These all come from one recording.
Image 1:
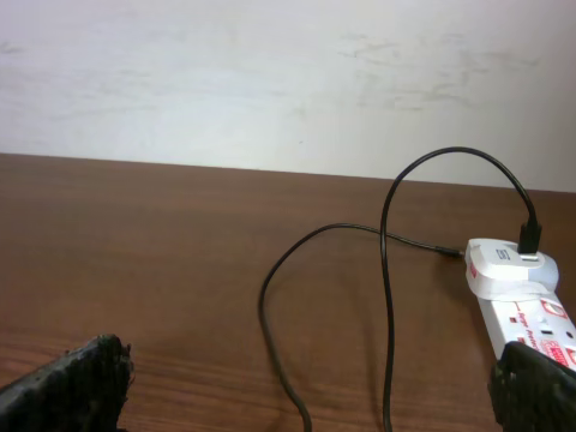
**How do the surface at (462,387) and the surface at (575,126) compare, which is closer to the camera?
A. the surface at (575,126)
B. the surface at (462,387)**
B

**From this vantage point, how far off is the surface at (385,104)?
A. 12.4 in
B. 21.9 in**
B

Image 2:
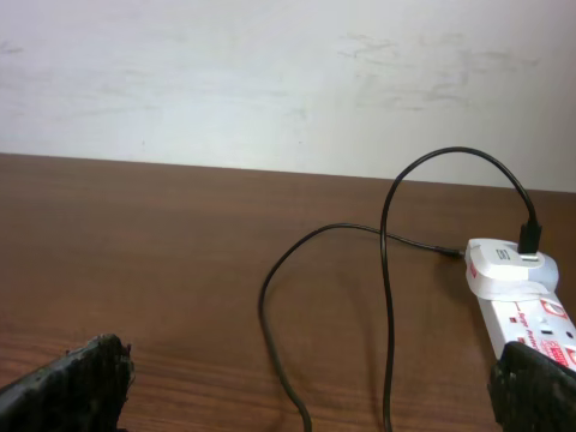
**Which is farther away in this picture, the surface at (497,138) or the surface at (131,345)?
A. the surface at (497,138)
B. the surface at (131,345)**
A

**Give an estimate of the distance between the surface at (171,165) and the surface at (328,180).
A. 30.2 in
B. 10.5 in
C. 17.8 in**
B

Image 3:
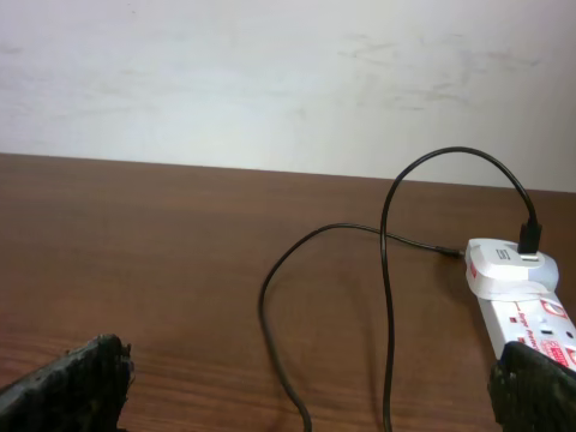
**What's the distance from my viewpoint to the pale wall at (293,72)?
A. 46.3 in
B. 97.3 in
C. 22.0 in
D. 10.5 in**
C

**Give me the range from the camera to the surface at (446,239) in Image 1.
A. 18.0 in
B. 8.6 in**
A

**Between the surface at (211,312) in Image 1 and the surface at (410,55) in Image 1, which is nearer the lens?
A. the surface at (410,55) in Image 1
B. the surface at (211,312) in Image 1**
B

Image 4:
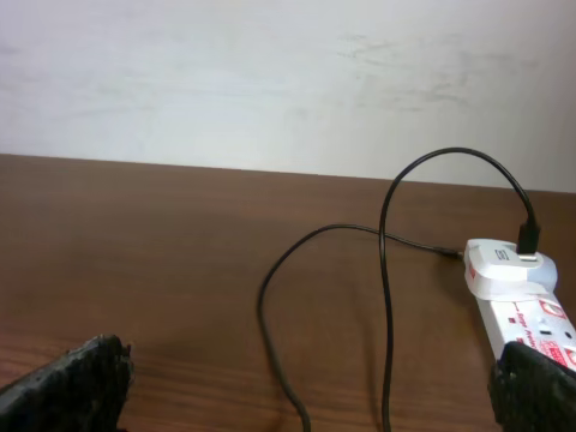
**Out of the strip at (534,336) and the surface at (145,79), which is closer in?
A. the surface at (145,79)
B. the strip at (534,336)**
B

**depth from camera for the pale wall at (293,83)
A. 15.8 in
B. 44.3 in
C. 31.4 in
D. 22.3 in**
D

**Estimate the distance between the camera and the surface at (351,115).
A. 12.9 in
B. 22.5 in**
B

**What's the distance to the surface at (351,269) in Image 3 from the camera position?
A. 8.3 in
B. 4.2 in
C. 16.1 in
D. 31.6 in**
C

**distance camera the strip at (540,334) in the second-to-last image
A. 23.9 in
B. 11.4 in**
B

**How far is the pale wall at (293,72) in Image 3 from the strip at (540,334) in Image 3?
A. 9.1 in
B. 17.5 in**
B

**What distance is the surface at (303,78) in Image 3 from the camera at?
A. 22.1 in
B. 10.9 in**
A

